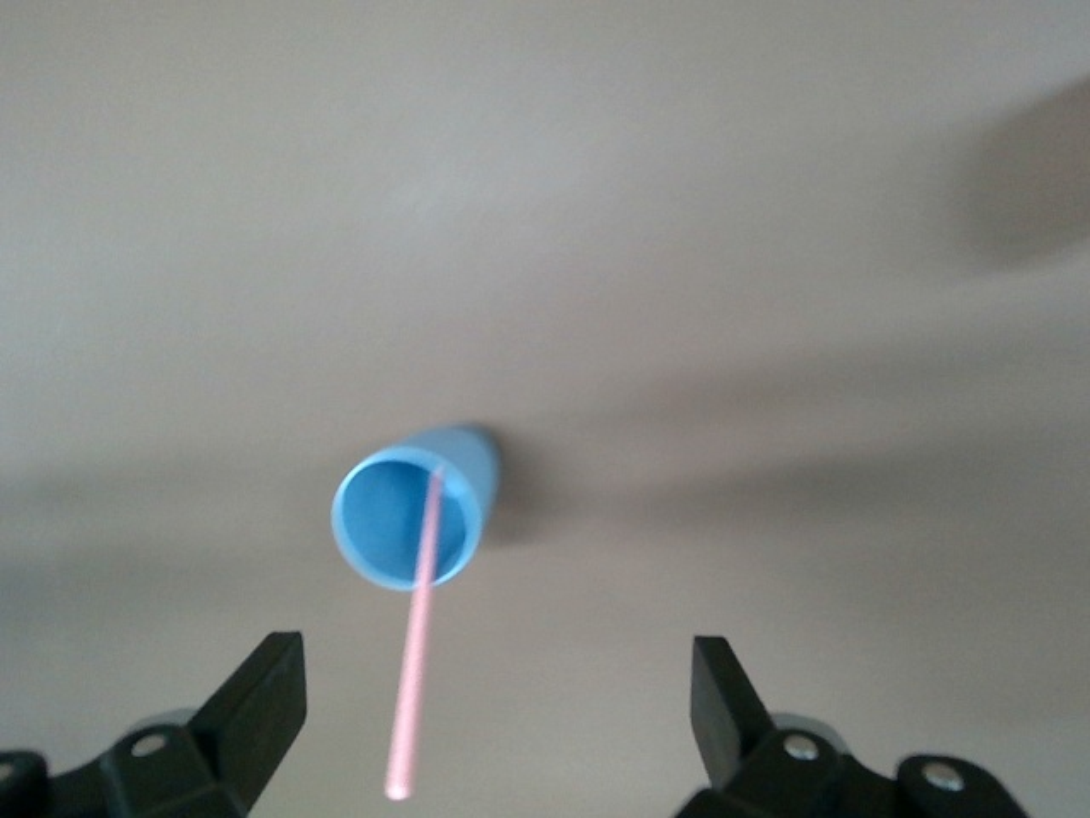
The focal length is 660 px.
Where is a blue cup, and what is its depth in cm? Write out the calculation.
Location: (380, 495)
Opposite edges: (337, 544), (496, 481)
Size in the image = sqrt((496 - 337)**2 + (544 - 481)**2) = 171 px
Actual size ~ 10.0 cm
Distance = focal length * actual size / size in the image = 660 * 10.0 / 171 = 38.6 cm
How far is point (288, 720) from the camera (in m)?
0.141
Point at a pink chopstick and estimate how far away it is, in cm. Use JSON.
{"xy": [411, 691], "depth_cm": 33.9}
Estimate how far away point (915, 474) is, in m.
0.413
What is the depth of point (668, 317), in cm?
41.2
